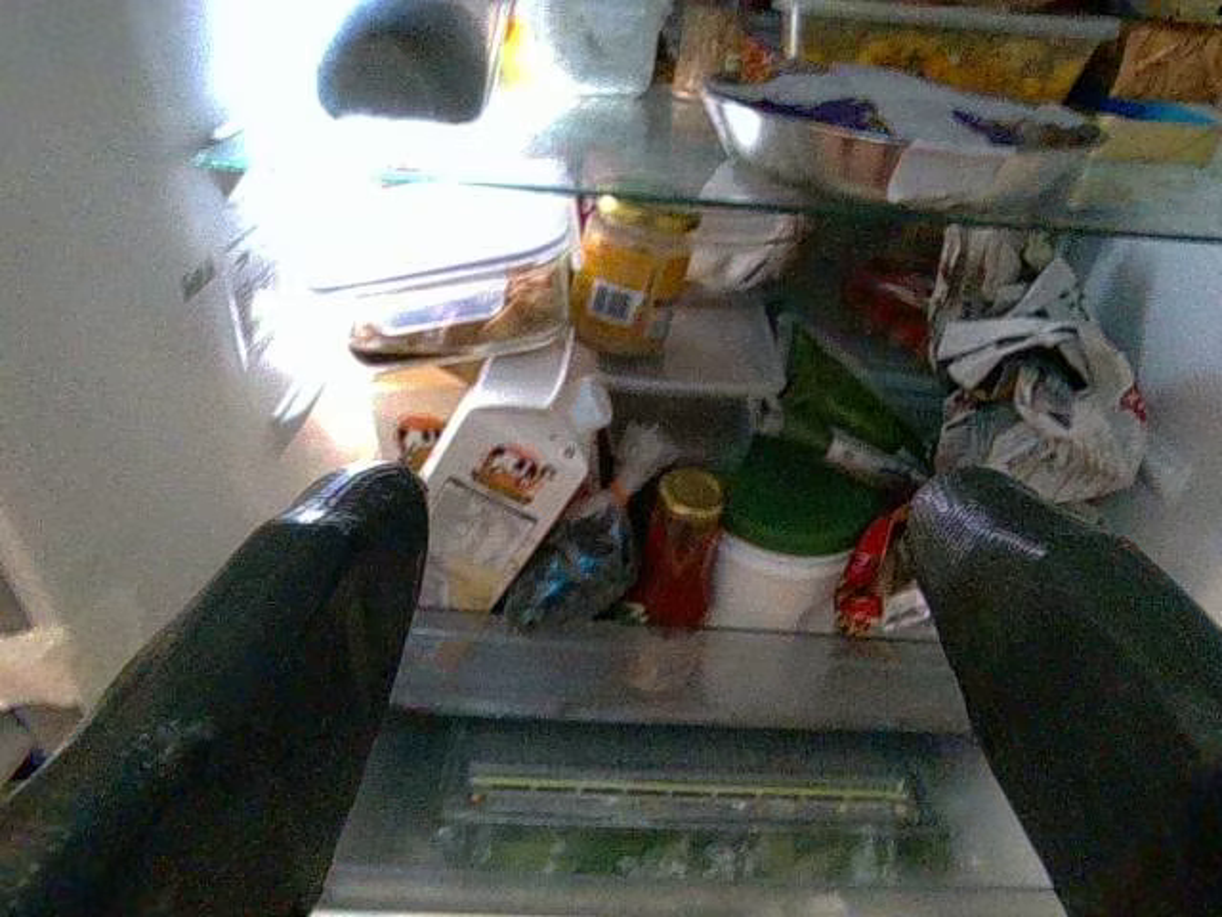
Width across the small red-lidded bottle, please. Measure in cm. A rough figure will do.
approximately 4 cm
